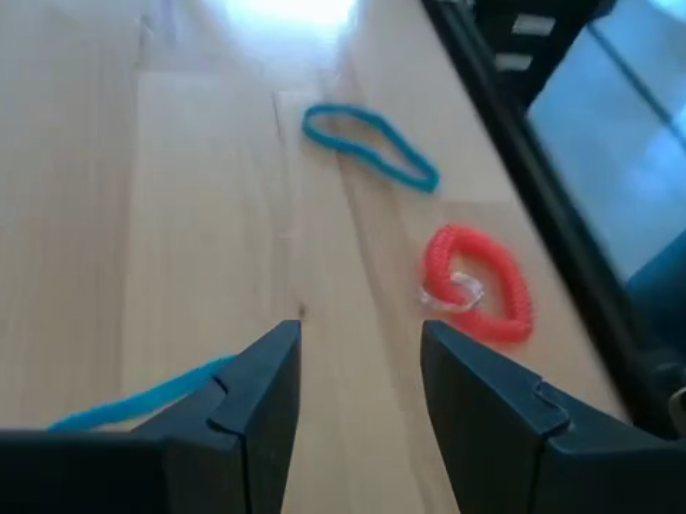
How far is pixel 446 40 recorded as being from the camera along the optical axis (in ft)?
1.042

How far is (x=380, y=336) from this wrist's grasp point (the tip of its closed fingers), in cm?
7.2

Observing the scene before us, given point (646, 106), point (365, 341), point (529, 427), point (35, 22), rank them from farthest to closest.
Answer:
point (646, 106) > point (35, 22) > point (365, 341) > point (529, 427)

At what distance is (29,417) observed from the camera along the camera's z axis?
13.6 centimetres

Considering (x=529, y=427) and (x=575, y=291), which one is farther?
(x=575, y=291)

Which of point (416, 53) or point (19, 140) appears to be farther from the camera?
point (416, 53)

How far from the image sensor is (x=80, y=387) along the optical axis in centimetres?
14.4

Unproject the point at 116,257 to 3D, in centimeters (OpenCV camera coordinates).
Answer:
(-8.7, 0.0, 17.2)

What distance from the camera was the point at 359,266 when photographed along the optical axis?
19.6 centimetres

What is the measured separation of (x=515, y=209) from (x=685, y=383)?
10.2cm

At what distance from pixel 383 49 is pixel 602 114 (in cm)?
177.4

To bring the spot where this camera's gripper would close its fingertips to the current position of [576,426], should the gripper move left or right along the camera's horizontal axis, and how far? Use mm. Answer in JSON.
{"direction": "right", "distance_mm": 26}

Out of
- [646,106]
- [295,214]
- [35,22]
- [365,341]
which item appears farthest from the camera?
[646,106]

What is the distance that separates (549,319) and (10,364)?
20.7 cm

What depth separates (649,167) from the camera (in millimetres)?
1626

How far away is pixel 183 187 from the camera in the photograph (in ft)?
0.648

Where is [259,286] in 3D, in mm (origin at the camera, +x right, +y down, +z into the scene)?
(-33, 12, 180)

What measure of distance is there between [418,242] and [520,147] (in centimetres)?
9.7

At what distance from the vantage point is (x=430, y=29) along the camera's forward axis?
31.9 centimetres

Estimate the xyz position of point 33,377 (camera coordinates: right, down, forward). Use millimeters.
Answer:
(-100, 39, 142)

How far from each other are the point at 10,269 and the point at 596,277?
0.246m

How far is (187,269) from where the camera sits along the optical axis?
0.580 ft

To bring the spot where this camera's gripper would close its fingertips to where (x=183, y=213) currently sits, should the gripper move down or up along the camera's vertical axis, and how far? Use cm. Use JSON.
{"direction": "up", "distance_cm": 3.8}

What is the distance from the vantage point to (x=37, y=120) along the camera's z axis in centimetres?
20.0

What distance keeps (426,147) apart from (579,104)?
179.2 cm

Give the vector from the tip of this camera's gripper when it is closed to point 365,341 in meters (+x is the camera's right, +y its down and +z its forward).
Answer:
(0.004, 0.012, 0.068)
